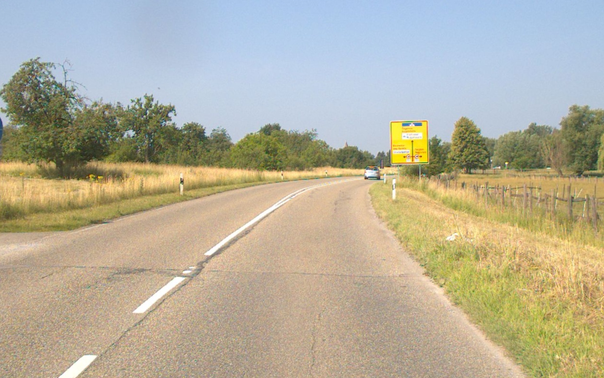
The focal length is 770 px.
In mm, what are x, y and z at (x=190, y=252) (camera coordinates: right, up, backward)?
(-2058, -1109, -14296)

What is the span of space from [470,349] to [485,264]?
5244 millimetres

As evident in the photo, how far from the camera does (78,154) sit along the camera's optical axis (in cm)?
4801

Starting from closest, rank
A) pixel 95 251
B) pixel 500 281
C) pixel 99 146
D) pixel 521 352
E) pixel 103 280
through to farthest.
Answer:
pixel 521 352 < pixel 500 281 < pixel 103 280 < pixel 95 251 < pixel 99 146

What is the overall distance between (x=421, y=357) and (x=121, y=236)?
11.5m

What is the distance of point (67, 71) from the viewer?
1935 inches

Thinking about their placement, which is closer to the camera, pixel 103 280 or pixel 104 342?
pixel 104 342

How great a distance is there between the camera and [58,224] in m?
18.8

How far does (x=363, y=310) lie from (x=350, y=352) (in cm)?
210

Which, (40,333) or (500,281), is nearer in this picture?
(40,333)

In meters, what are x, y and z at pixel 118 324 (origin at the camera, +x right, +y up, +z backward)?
(-1.78, -1.25, -7.49)

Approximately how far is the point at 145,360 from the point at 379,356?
1966 millimetres

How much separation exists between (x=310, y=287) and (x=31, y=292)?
354cm

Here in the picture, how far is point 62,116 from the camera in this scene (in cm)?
5097

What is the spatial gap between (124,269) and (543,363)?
7256 millimetres

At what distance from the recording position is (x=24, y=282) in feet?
33.3

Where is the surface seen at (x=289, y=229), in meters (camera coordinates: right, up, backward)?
(-0.31, -1.00, -19.91)

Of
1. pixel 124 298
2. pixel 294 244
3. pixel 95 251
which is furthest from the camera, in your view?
pixel 294 244

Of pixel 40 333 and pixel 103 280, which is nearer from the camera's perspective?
pixel 40 333

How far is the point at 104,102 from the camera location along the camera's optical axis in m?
50.4

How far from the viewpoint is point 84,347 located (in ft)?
21.5

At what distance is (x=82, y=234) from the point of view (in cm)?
1723

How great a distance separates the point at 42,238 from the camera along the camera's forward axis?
1621cm
